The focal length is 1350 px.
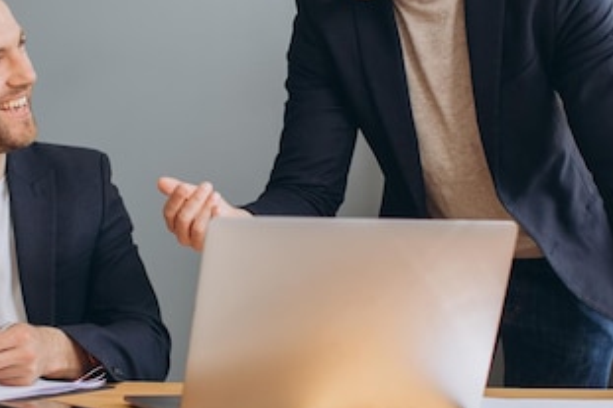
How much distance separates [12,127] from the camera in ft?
6.28

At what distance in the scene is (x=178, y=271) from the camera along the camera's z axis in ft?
10.7

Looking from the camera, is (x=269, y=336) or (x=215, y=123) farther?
(x=215, y=123)

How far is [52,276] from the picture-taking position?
1.87 m

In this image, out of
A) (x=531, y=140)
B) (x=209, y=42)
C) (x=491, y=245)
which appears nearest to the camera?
(x=491, y=245)

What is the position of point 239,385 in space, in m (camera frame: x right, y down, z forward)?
(-0.06, 0.17, 1.26)

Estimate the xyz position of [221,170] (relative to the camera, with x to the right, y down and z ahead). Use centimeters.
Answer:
(-20, -8, 322)

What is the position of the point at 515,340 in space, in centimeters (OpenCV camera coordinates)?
(29, 19, 189)

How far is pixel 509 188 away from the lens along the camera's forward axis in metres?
1.80

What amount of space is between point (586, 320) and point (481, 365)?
55 centimetres

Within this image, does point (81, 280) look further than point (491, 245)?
Yes

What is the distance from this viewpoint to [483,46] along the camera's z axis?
5.91ft

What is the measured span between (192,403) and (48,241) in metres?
0.69

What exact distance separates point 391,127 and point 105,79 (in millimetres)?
1510

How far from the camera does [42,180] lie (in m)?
1.94

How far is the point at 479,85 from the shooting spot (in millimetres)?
1803

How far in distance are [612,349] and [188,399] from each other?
81 centimetres

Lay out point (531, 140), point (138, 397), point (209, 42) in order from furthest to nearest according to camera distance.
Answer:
point (209, 42) > point (531, 140) > point (138, 397)

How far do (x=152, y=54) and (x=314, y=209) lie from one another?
54.8 inches

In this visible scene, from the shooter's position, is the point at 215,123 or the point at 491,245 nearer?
the point at 491,245

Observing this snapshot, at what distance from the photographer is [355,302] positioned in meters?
1.24

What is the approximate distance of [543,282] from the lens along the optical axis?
186 cm

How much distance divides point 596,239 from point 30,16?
180cm
